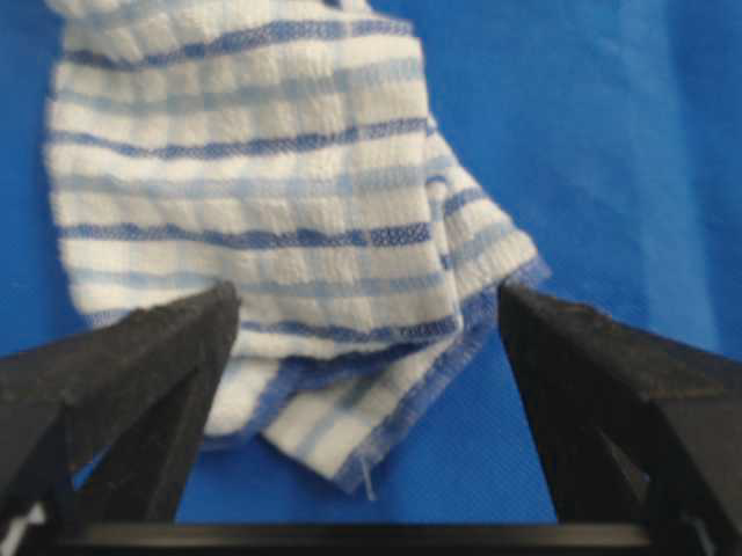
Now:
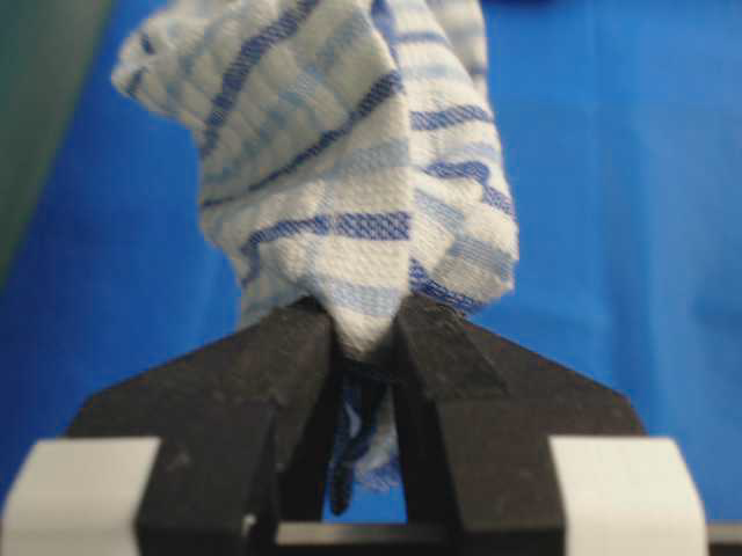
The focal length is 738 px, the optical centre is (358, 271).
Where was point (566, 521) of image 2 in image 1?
on the gripper
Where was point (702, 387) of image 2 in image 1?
out of view
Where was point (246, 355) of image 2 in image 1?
on the gripper
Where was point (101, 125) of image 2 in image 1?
out of view
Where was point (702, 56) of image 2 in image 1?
out of view
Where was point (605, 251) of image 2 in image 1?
out of view
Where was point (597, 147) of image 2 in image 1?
out of view
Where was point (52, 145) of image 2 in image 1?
out of view
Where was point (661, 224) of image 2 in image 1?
out of view
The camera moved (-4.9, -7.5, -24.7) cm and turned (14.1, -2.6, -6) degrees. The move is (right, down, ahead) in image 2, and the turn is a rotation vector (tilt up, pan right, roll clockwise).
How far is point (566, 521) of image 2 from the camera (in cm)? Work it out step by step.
Same point in image 1: it moves with the camera, so can't triangulate
Estimated depth: about 6.9 cm
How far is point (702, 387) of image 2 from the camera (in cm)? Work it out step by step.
Same point in image 1: out of view, so can't triangulate
Estimated depth: about 47.4 cm
